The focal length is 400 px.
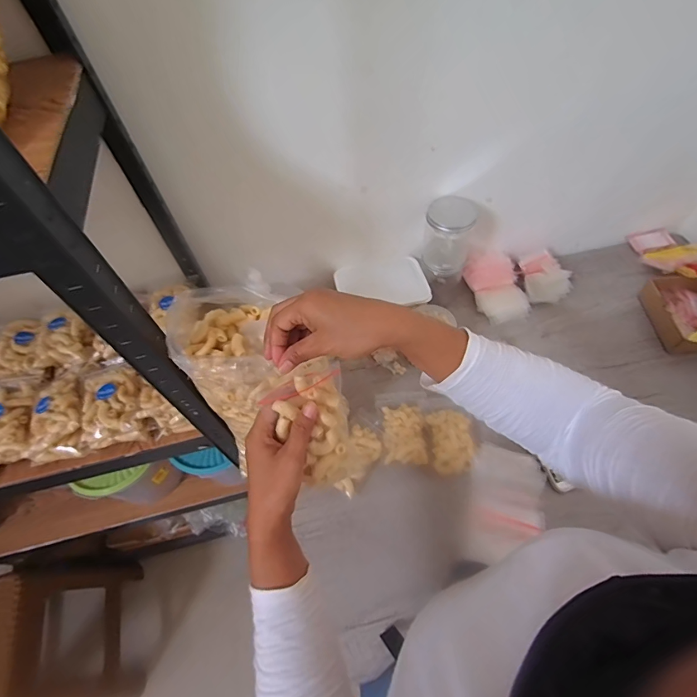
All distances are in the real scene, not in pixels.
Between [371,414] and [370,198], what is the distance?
398 mm

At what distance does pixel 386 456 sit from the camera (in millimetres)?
709

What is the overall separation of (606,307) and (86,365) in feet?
3.483

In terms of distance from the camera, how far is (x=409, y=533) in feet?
2.169

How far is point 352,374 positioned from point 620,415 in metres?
0.517

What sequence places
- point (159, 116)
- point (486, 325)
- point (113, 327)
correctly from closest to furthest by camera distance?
point (113, 327) → point (159, 116) → point (486, 325)

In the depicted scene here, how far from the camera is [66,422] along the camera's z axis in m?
0.598

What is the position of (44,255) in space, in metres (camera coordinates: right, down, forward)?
(-0.248, -0.076, 0.324)

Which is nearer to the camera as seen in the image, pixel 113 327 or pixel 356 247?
pixel 113 327

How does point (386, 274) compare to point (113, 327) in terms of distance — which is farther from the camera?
point (386, 274)

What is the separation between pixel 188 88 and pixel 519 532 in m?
0.812

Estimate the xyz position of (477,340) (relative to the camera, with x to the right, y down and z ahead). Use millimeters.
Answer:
(120, -7, 370)

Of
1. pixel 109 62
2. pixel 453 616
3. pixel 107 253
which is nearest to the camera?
pixel 453 616

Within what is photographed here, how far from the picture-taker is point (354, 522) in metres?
0.672

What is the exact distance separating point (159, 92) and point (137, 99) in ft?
0.104

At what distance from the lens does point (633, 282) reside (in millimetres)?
921

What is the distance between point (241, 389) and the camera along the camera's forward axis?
479 millimetres

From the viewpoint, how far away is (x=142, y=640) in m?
1.187

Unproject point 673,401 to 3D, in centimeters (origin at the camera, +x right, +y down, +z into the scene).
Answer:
(63.5, 10.4, 77.4)

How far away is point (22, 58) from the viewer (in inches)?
17.38

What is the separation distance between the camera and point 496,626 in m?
0.262

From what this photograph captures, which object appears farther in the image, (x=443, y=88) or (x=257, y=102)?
(x=443, y=88)

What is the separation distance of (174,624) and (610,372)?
148.1cm
